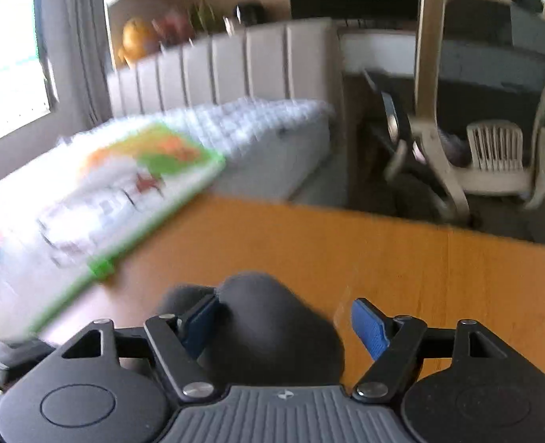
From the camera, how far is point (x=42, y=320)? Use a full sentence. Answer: By my estimate, point (x=42, y=320) is 22.7 centimeters from the camera.
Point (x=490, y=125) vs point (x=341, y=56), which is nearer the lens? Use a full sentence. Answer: Of the two, point (x=490, y=125) and point (x=341, y=56), the one nearest the camera is point (x=490, y=125).
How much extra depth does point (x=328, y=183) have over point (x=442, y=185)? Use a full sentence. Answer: Point (x=328, y=183) is more remote from the camera than point (x=442, y=185) by 52.0 centimeters.
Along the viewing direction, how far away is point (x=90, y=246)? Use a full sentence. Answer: Point (x=90, y=246) sits 33.2 centimeters from the camera.
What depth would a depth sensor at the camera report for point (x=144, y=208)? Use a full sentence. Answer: The scene depth at point (x=144, y=208) is 40.4 centimeters.
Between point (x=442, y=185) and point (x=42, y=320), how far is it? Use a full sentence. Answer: The straight-line distance between point (x=42, y=320) and point (x=442, y=185) is 72.5 centimeters.
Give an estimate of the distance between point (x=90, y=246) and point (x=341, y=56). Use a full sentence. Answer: The actual distance between point (x=90, y=246) and point (x=341, y=56) is close to 105.0 centimeters.
